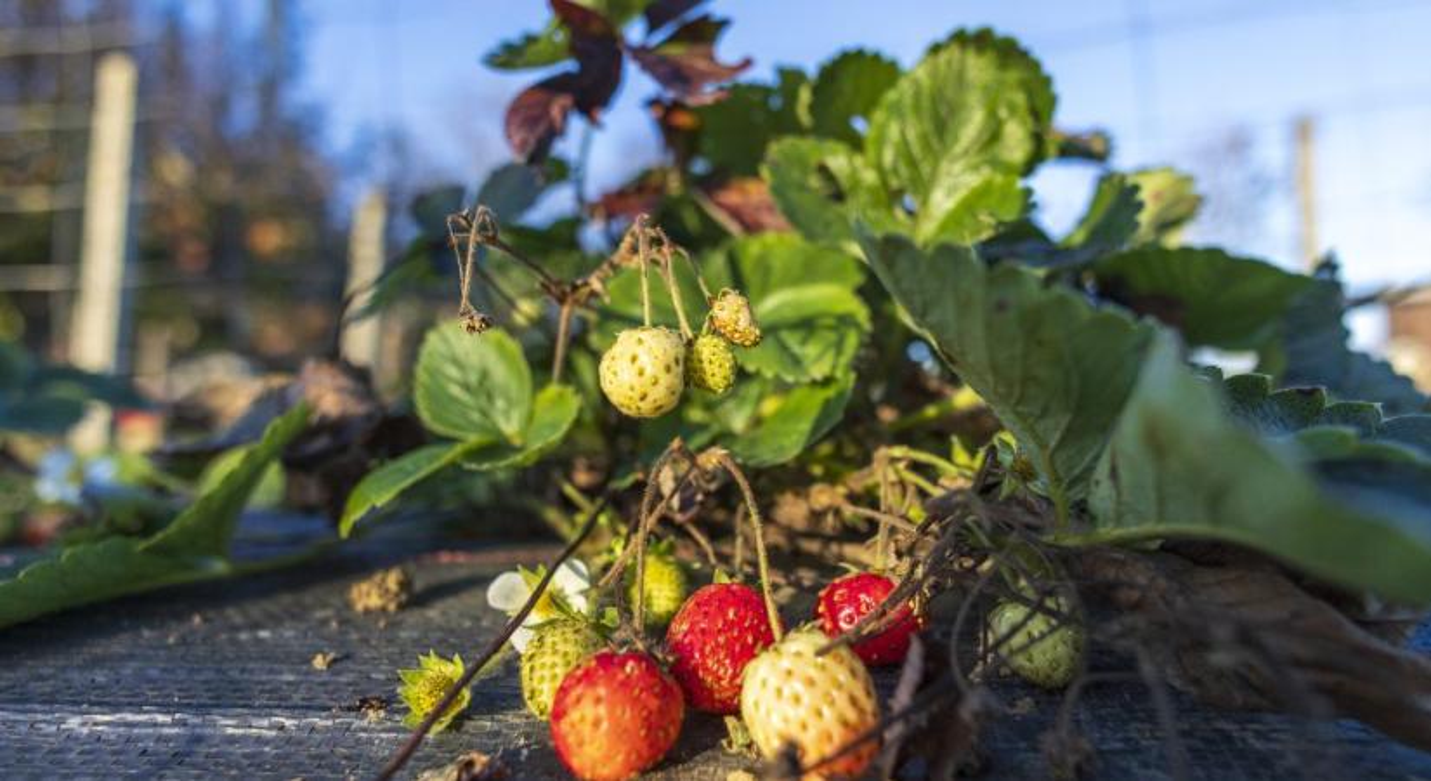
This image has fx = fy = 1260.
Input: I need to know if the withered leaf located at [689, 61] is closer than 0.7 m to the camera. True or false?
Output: true
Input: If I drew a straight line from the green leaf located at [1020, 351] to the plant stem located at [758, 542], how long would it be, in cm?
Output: 6 cm
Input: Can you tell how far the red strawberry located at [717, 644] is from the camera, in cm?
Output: 23 cm
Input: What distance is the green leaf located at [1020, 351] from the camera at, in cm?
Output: 21 cm
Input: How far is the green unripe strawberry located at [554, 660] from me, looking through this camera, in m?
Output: 0.23 m
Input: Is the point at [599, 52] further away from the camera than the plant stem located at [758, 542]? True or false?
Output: true
